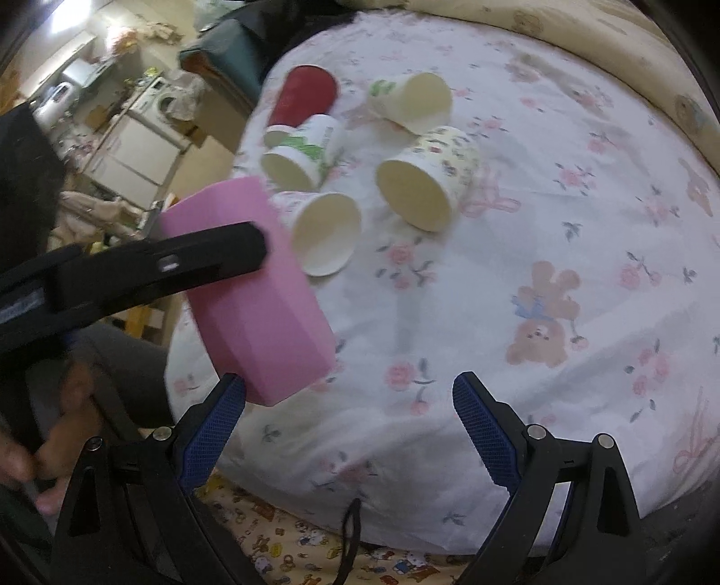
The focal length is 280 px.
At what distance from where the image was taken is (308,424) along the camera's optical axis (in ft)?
0.639

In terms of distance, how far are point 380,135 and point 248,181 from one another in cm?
23.4

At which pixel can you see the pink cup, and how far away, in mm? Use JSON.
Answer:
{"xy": [252, 293], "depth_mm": 100}

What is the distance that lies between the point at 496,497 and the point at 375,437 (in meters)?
0.094

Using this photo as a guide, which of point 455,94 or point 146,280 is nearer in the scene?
point 146,280

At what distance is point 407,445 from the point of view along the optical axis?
6.12 inches

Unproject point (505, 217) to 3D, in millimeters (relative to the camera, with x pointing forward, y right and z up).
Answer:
(188, 125, 65)

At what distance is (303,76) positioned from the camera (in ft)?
0.931

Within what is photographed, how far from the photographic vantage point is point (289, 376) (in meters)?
0.109

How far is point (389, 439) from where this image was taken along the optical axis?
16.2 centimetres

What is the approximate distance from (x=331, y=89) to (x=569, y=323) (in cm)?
39.3

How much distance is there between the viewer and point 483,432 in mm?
81

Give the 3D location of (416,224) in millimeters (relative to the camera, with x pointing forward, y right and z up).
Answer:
(220, 56, 62)

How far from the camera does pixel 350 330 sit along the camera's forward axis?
0.217 metres

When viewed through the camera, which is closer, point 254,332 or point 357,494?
point 254,332

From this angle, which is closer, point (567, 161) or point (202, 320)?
point (202, 320)

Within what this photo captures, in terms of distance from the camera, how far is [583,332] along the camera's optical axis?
13.6 centimetres

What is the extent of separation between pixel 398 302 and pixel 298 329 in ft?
0.387
